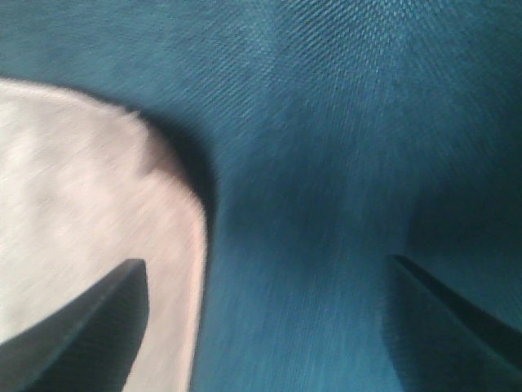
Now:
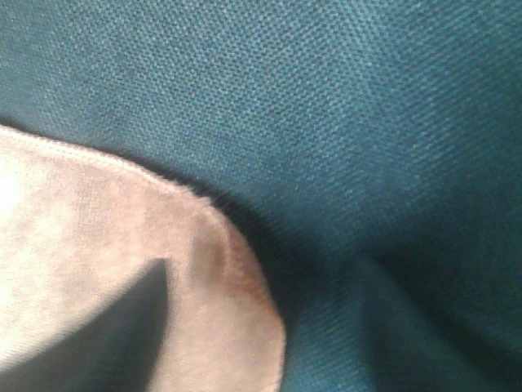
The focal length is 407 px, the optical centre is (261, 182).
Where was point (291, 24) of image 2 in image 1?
out of view
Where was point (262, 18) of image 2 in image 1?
out of view
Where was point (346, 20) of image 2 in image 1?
out of view
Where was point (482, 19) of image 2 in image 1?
out of view
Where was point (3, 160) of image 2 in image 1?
out of view
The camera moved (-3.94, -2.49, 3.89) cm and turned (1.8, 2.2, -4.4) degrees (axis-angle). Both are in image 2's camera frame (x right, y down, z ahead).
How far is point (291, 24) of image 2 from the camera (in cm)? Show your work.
Same point in image 1: out of view, so can't triangulate
Depth by eye ≈ 11.3 cm
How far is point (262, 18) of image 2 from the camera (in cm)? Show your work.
Same point in image 1: out of view, so can't triangulate
Depth by eye ≈ 11.4 cm
